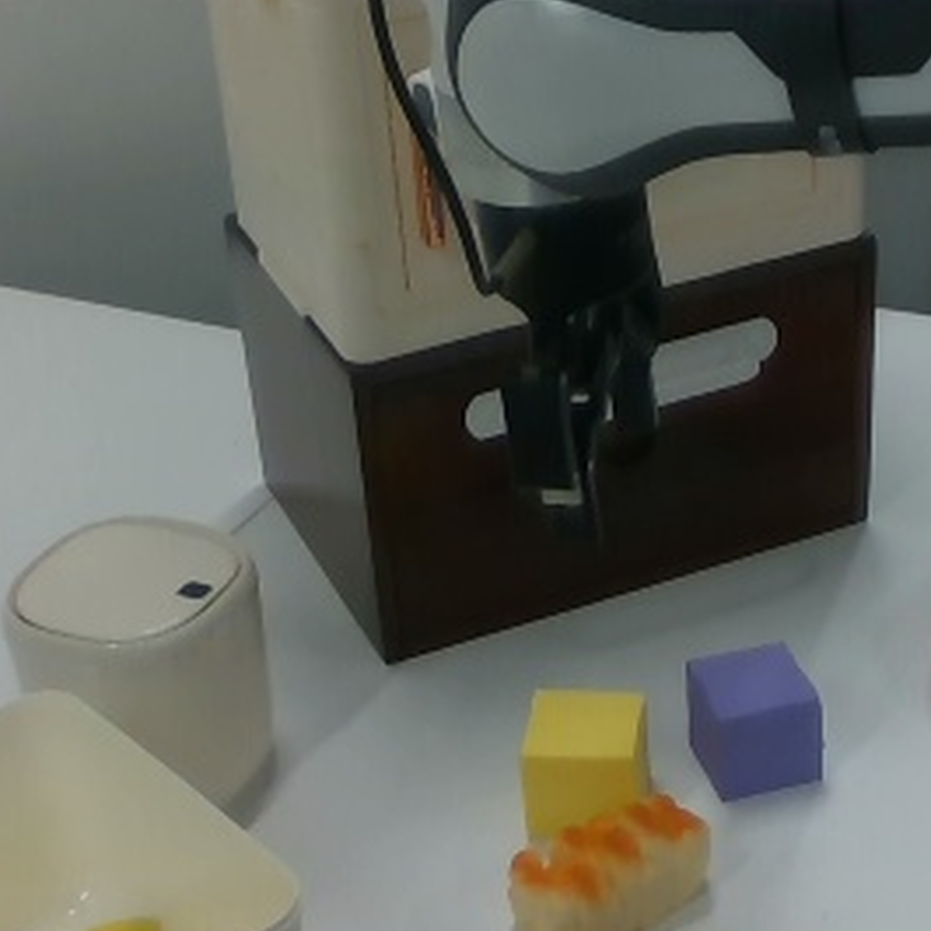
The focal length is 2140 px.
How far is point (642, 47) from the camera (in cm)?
70.5
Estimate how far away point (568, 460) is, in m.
0.923
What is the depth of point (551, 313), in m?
0.919
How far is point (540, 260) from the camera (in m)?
0.904
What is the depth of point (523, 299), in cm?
92.1
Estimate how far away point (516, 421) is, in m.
0.919
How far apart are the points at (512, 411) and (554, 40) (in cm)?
23.3
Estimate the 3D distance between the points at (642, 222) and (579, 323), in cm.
5.1
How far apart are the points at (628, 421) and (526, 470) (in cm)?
12.7
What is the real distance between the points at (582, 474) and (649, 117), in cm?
25.2
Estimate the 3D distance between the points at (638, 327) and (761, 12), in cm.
31.0
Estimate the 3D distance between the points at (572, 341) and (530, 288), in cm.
3.0
